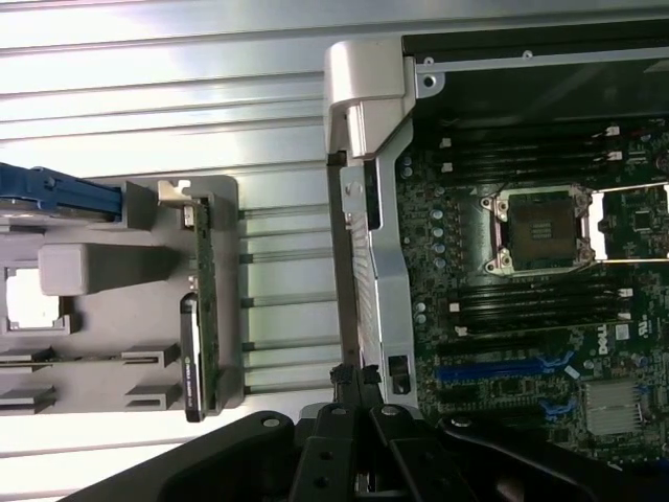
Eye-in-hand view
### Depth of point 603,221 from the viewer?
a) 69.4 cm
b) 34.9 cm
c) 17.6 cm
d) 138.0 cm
b

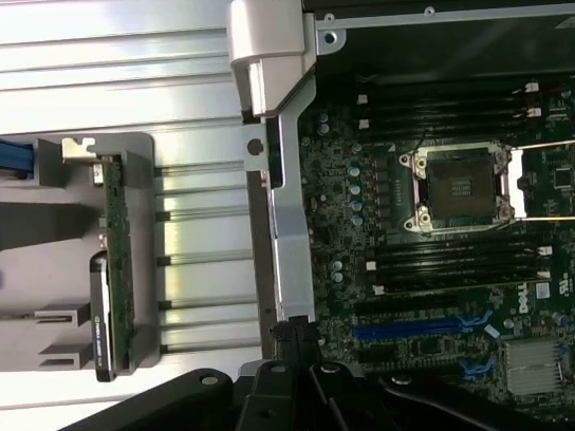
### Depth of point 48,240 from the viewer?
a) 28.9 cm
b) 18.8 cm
a

